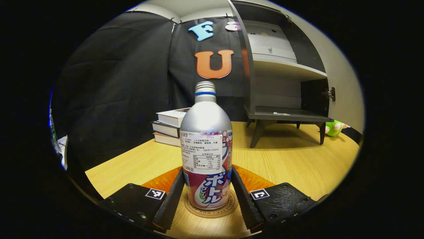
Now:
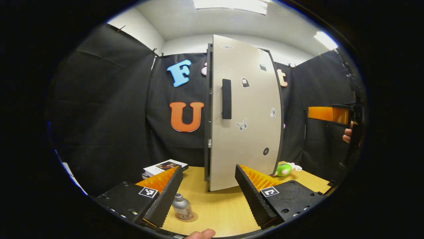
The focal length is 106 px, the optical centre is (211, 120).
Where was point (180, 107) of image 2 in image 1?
[206, 55]
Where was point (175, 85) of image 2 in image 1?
[199, 39]
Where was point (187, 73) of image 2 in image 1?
[211, 29]
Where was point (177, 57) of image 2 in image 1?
[197, 21]
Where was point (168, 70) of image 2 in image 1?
[190, 30]
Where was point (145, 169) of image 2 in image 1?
[159, 113]
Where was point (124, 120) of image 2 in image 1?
[142, 72]
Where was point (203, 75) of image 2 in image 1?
[228, 30]
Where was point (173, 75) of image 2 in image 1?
[196, 32]
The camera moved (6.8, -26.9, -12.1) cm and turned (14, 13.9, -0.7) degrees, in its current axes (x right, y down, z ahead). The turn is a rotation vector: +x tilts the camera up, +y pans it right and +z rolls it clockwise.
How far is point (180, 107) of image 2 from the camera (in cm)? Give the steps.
Match in image 1: (206, 55)
Lens distortion: too large to triangulate
Depth ≈ 92.6 cm
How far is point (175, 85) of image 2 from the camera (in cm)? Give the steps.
Match in image 1: (199, 39)
Lens distortion: too large to triangulate
Depth ≈ 96.7 cm
